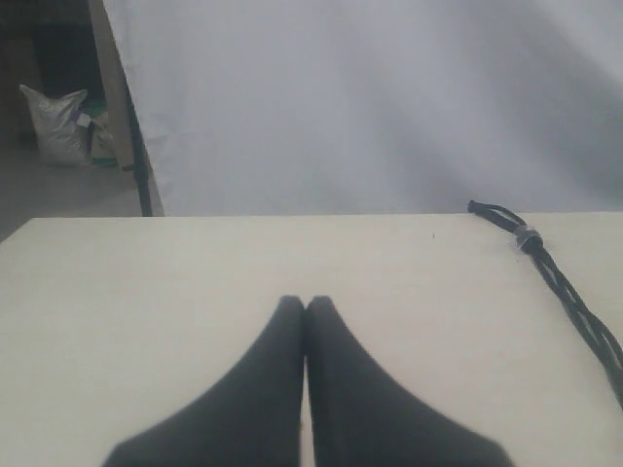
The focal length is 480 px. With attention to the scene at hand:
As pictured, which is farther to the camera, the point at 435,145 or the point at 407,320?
the point at 435,145

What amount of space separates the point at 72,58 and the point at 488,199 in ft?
9.127

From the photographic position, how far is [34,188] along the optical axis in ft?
8.394

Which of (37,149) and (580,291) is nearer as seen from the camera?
(580,291)

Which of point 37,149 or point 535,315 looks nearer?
point 535,315

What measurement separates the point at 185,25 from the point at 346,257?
0.556 m

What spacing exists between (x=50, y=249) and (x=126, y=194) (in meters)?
1.949

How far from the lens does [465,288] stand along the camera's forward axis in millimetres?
548

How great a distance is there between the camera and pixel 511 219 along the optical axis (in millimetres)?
713

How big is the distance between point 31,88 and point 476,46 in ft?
9.530

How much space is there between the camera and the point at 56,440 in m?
0.354

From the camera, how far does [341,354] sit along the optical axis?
0.085 meters

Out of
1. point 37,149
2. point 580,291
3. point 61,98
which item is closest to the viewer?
point 580,291

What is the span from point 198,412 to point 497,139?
1.041 metres

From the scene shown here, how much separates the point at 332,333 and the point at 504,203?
1061 millimetres

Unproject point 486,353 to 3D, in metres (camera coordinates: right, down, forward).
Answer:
(0.162, 0.130, 0.442)

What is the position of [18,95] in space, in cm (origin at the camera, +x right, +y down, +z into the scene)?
(-180.1, -71.9, 299.3)

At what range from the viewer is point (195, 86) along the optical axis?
934 mm

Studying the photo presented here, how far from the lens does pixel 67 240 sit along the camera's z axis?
660mm

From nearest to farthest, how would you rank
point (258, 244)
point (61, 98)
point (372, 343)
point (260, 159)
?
1. point (372, 343)
2. point (258, 244)
3. point (260, 159)
4. point (61, 98)

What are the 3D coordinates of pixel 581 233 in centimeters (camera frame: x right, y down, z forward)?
(38.7, 3.0, 68.8)

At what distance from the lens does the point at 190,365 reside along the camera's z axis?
1.404ft

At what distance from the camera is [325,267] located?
595 millimetres
